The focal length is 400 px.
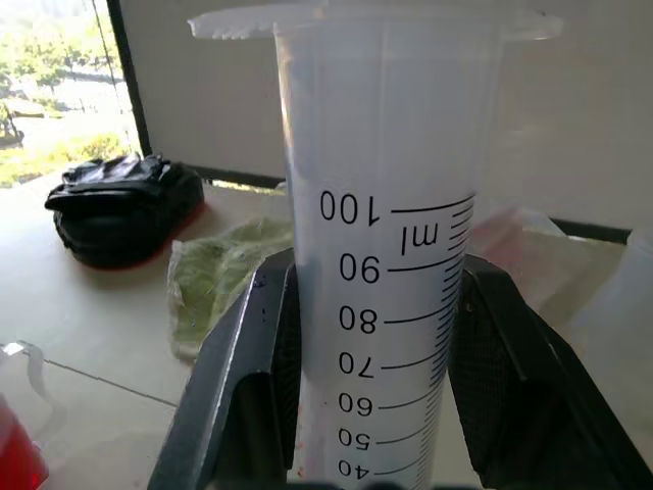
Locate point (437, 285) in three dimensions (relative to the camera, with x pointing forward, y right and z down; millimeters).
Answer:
(71, 20, 7)

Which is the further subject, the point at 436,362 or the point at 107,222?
the point at 107,222

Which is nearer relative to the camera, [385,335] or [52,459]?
[385,335]

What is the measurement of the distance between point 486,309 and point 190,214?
0.55 m

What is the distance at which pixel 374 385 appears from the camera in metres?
0.08

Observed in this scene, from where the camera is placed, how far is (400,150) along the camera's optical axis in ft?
0.20

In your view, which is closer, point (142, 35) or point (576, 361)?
point (576, 361)

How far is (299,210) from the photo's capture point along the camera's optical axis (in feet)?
0.24

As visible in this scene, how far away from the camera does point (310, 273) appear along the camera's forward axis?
7.4 centimetres

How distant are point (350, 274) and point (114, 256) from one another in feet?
1.55

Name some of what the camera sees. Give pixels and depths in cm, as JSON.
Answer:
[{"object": "barrel", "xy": [383, 254], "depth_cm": 6.6}]

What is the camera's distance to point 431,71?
5.7 cm

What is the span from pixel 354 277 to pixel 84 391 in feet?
1.15

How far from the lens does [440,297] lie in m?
0.07

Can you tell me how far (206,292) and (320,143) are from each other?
0.36m

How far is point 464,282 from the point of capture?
0.08m

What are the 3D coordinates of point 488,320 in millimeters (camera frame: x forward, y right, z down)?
(67, 28, 13)

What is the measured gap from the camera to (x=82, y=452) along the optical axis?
0.29 m
